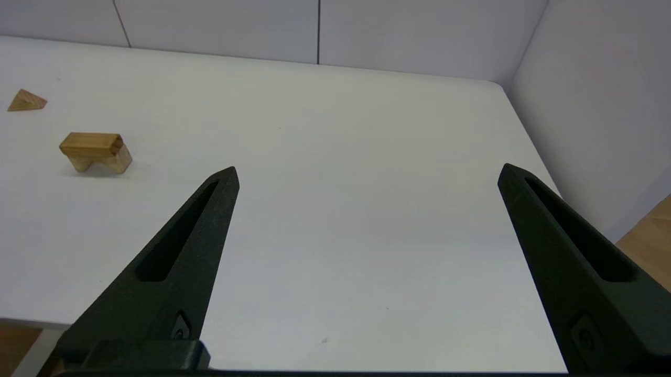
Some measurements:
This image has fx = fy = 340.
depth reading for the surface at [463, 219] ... 38.0 centimetres
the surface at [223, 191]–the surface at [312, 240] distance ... 24.5 centimetres
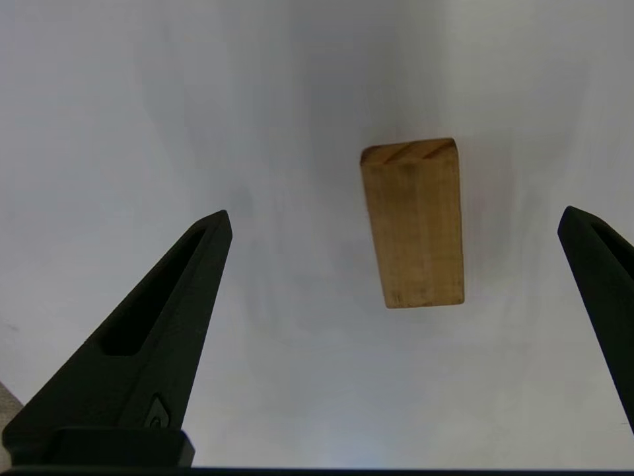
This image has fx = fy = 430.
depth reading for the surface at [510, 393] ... 21.5 centimetres
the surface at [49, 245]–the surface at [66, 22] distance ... 9.6 centimetres
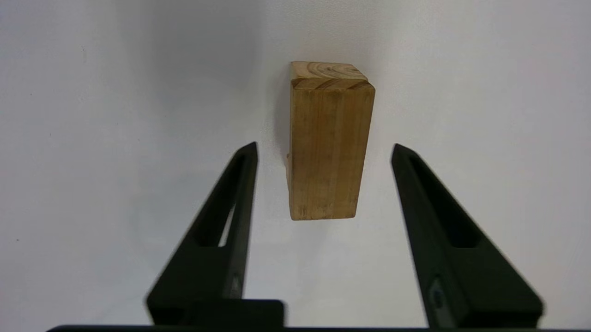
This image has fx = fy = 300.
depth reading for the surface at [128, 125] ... 15.0 centimetres
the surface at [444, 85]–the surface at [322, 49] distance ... 7.3 centimetres
